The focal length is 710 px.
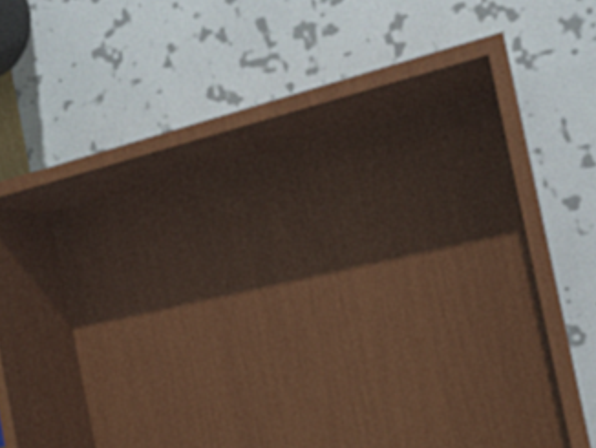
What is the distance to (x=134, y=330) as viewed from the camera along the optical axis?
296mm

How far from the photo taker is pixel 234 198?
11.16 inches

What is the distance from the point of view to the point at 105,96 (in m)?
0.309

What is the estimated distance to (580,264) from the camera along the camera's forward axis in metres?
0.241

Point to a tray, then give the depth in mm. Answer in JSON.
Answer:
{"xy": [284, 370], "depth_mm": 273}

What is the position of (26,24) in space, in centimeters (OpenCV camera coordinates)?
(-11.5, -8.4, 32.0)

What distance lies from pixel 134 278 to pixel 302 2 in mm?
129

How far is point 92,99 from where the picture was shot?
1.022ft

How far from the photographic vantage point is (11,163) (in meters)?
0.326

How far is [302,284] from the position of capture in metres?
0.272

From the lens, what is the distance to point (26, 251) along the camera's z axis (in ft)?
0.961

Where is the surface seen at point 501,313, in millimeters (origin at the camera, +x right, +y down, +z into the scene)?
(72, 32, 246)
